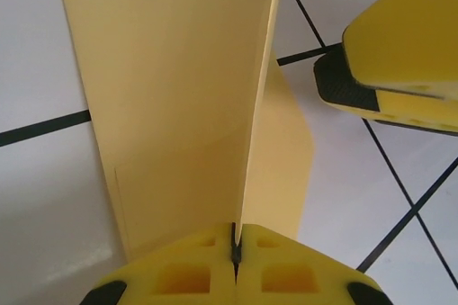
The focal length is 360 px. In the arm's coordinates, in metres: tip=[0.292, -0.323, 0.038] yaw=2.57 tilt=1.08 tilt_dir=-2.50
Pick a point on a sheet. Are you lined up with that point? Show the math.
Sheet: at (170, 93)
Where the gripper would land if lowered straight down: (187, 254)
Error right in the picture ≈ -0.012 m
Error up in the picture ≈ 0.056 m
Picture right, in the arm's axes = (cos(yaw), sin(yaw)) = (cos(2.57), sin(2.57)) = (-0.841, 0.541)
Picture up, in the arm's axes = (-sin(yaw), cos(yaw)) = (-0.541, -0.841)
Move = error right × picture right + error up × picture up = -0.012 × (-0.841, 0.541) + 0.056 × (-0.541, -0.841) = (-0.020, -0.054) m
Goal = tip + move = (0.292, -0.323) + (-0.020, -0.054) = (0.272, -0.377) m
Length of the move = √((-0.020)² + (-0.054)²) = 0.058 m
Lined up (within 0.02 m)? 0.058 ≥ 0.02, so no
